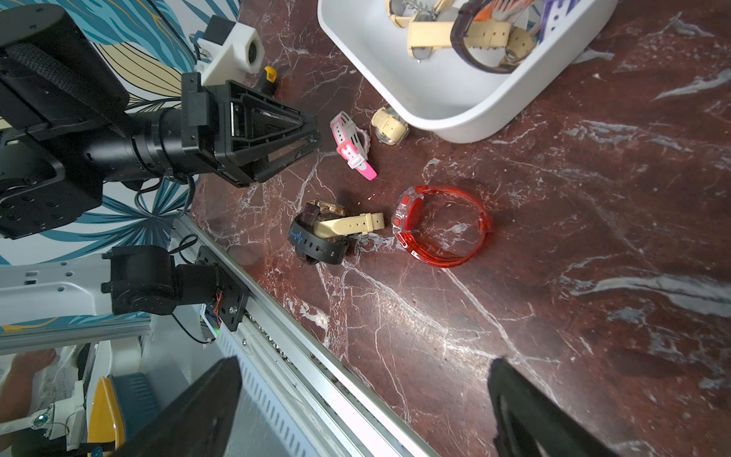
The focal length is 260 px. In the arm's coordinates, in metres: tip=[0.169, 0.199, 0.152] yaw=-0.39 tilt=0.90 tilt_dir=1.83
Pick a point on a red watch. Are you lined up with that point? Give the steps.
Red watch: pixel (409, 208)
Spot straight below the gripper: (468, 324)
Error right in the picture ≈ -0.032 m
Error up in the picture ≈ 0.088 m
Picture right, in the arm's axes = (cos(yaw), sin(yaw)) = (cos(-0.39), sin(-0.39)) = (0.925, -0.380)
Picture up, in the arm's axes = (-sin(yaw), cos(yaw)) = (0.380, 0.925)
Move = error right × picture right + error up × picture up = -0.032 × (0.925, -0.380) + 0.088 × (0.380, 0.925) = (0.004, 0.094) m
New position = tip + move = (0.169, 0.199) + (0.004, 0.094) = (0.173, 0.293) m
Length of the move = √(0.004² + 0.094²) = 0.094 m
Lined up (within 0.02 m)? 0.094 ≥ 0.02, so no
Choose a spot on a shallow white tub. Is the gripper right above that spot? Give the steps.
Shallow white tub: pixel (460, 102)
Spot straight below the gripper: (468, 324)
Error right in the picture ≈ 0.010 m (measured in the arm's xy plane; from this camera angle, the point appears left of the landing spot)
Error up in the picture ≈ 0.178 m
Picture right, in the arm's axes = (cos(yaw), sin(yaw)) = (cos(-0.39), sin(-0.39)) = (0.925, -0.380)
Picture up, in the arm's axes = (-sin(yaw), cos(yaw)) = (0.380, 0.925)
Move = error right × picture right + error up × picture up = 0.010 × (0.925, -0.380) + 0.178 × (0.380, 0.925) = (0.077, 0.161) m
New position = tip + move = (0.169, 0.199) + (0.077, 0.161) = (0.246, 0.360) m
Length of the move = √(0.077² + 0.161²) = 0.178 m
Lined up (within 0.02 m)? 0.178 ≥ 0.02, so no
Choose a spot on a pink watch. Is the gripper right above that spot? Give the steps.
Pink watch: pixel (354, 151)
Spot straight below the gripper: (468, 324)
Error right in the picture ≈ -0.090 m
Error up in the picture ≈ 0.153 m
Picture right, in the arm's axes = (cos(yaw), sin(yaw)) = (cos(-0.39), sin(-0.39)) = (0.925, -0.380)
Picture up, in the arm's axes = (-sin(yaw), cos(yaw)) = (0.380, 0.925)
Move = error right × picture right + error up × picture up = -0.090 × (0.925, -0.380) + 0.153 × (0.380, 0.925) = (-0.025, 0.176) m
New position = tip + move = (0.169, 0.199) + (-0.025, 0.176) = (0.144, 0.375) m
Length of the move = √((-0.025)² + 0.176²) = 0.178 m
Lined up (within 0.02 m)? 0.178 ≥ 0.02, so no
